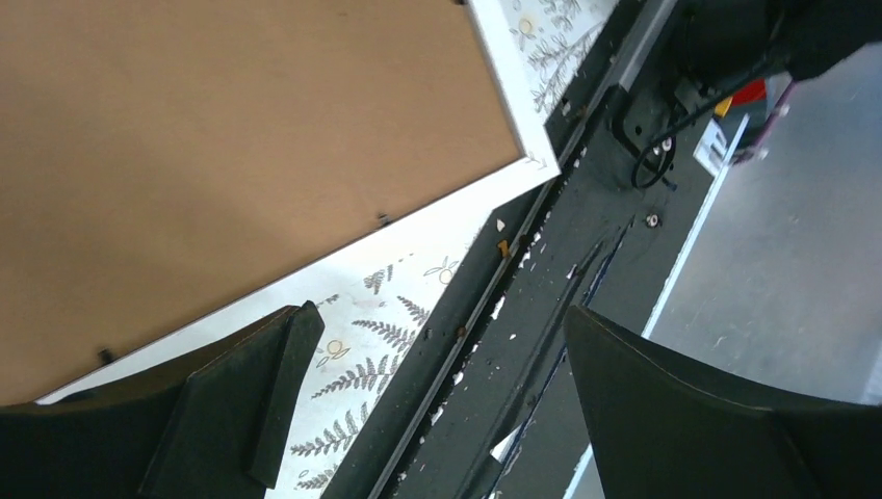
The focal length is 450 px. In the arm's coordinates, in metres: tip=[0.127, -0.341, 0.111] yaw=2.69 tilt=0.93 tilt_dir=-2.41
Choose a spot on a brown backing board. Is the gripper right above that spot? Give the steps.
Brown backing board: pixel (222, 125)
Where the gripper would land: (356, 283)
Gap right in the picture ≈ -0.063 m
Gap up in the picture ≈ 0.076 m
Picture right, in the arm's axes = (cos(yaw), sin(yaw)) = (cos(2.69), sin(2.69)) = (-0.900, 0.436)
Picture up, in the arm's axes = (-sin(yaw), cos(yaw)) = (-0.436, -0.900)
Move = gap right × picture right + gap up × picture up = -0.063 × (-0.900, 0.436) + 0.076 × (-0.436, -0.900) = (0.024, -0.096) m
Target = tip + move = (0.127, -0.341) + (0.024, -0.096) = (0.151, -0.437) m
Distance to move = √(0.024² + (-0.096)²) = 0.099 m
Lined up (within 0.02 m)? 0.099 ≥ 0.02, so no
